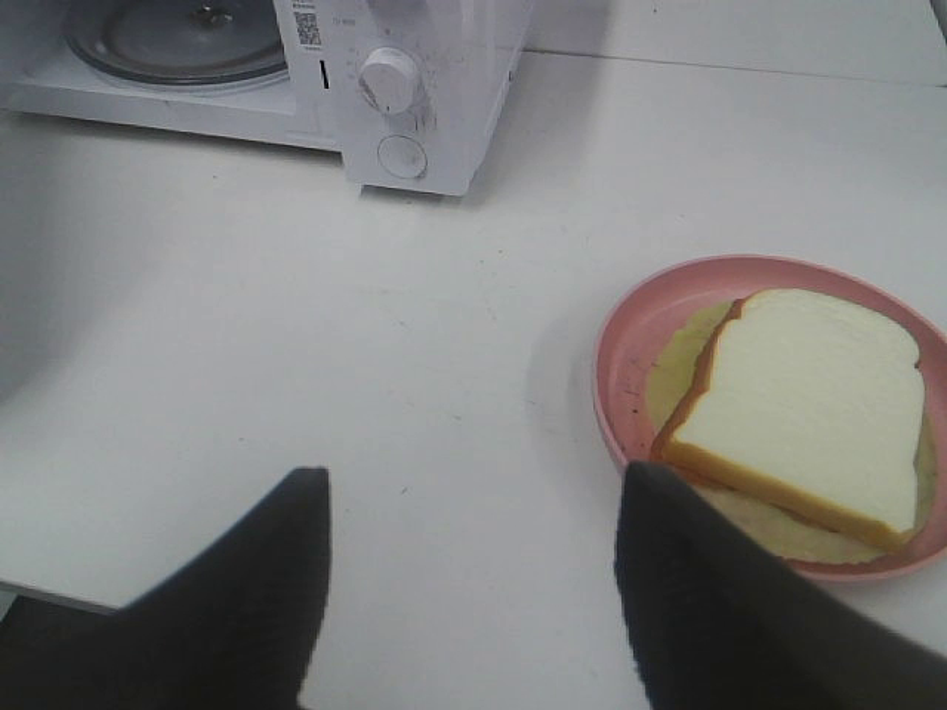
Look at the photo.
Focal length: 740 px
Tell me the along-axis distance from the gripper's tips to the pink plate at (631, 370). Reply in plain English. The remaining forward travel before the fingers are even with the pink plate at (631, 370) is 11.9 in.
How far forward must the end effector still travel before its fingertips come level with the sandwich at (807, 408)? Reply in plain English. Measured along the approach axis, the fingertips are short of the sandwich at (807, 408) by 8.9 in.
How far is the sandwich at (807, 408) displaced sideways from the gripper fingers? Reply in plain English. Measured left/right from the fingertips, the sandwich at (807, 408) sits 6.7 in to the right.
Could you work out how far sideways the hand has to go to line up with the pink plate at (631, 370)? Reply in plain English. To line the gripper up with the pink plate at (631, 370), it needs to move 4.0 in to the right.
